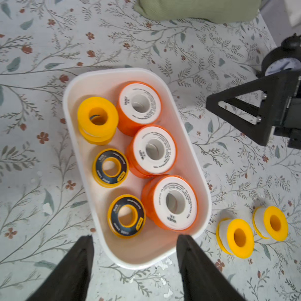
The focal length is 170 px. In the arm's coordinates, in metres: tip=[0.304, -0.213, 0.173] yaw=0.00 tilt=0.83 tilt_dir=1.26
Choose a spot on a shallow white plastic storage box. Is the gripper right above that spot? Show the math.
Shallow white plastic storage box: at (136, 256)
Going straight down, the gripper lands at: (105, 222)
Offset right in the image ~ 0.037 m
Offset up in the image ~ -0.035 m
Image right, in the arm's axes = (cos(yaw), sin(yaw)) = (cos(0.00), sin(0.00)) = (1.000, 0.000)
Image up, in the arm's axes = (-sin(yaw), cos(yaw)) = (0.000, 1.000)
Move = offset right * image right + offset up * image up = 0.037 * (1.000, 0.000) + (-0.035) * (0.000, 1.000) = (0.037, -0.035) m
New position = tip + move = (0.304, -0.213) + (0.037, -0.035) = (0.341, -0.248) m
Length of the move = sqrt(0.037**2 + (-0.035)**2) = 0.051 m
Lined up (within 0.02 m)? 0.051 >= 0.02, so no
